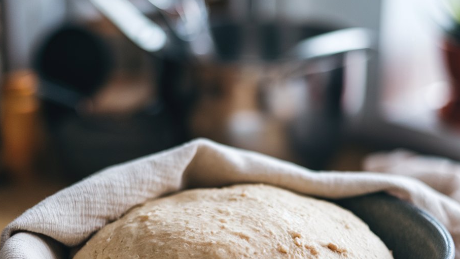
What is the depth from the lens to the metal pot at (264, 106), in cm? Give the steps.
Edges: (177, 98), (366, 98)
Actual size parallel to the image plane ≈ 32.1 cm
Size in the image = 366 - 177 = 189 px
Focal length ≈ 640 px
Depth = focal length * actual size / size in the image = 640 * 32.1 / 189 = 108.7 cm
